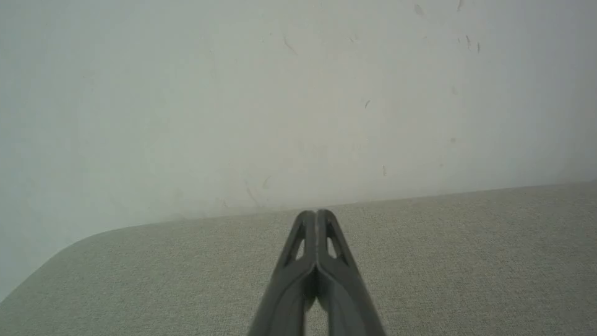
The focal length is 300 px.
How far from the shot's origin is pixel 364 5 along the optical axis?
0.442m

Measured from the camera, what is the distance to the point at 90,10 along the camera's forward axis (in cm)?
47.6

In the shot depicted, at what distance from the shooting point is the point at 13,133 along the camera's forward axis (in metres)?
0.581

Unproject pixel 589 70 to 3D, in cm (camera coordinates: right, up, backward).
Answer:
(48.2, 16.3, -45.3)

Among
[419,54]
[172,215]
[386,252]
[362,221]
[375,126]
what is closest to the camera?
[386,252]

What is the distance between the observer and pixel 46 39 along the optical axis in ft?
1.640

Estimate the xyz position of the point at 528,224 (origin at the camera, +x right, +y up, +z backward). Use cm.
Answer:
(26.3, -6.5, -32.3)

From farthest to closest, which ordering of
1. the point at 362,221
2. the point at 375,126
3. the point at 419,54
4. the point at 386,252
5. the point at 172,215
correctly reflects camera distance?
the point at 172,215 → the point at 375,126 → the point at 419,54 → the point at 362,221 → the point at 386,252

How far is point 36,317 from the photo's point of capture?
34.1 centimetres

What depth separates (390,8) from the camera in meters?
0.441

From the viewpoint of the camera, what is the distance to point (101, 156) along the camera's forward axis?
1.947ft

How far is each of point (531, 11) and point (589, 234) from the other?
1.112ft

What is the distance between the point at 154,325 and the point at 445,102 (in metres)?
0.507

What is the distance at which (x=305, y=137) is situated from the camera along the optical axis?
0.548 meters

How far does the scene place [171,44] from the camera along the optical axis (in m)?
0.491

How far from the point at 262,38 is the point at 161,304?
15.02 inches

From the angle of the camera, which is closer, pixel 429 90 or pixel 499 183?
pixel 429 90

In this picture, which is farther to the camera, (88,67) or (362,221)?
(88,67)

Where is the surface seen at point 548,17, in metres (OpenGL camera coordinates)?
(0.379, 0.231, -0.424)

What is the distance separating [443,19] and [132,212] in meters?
0.673

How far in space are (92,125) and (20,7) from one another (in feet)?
0.648

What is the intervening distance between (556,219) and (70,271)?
614 mm

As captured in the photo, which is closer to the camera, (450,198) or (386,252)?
(386,252)
